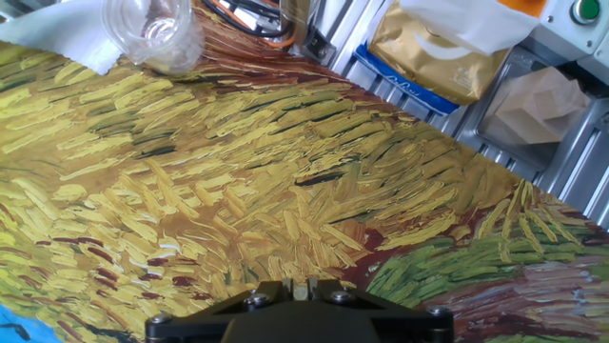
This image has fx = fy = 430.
Operator: In three-dimensional space, how far apart are the spot at pixel (271,162) and the spot at pixel (258,99)?
Robot: about 7.9 centimetres
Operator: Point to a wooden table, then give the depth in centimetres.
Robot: can't see any wooden table
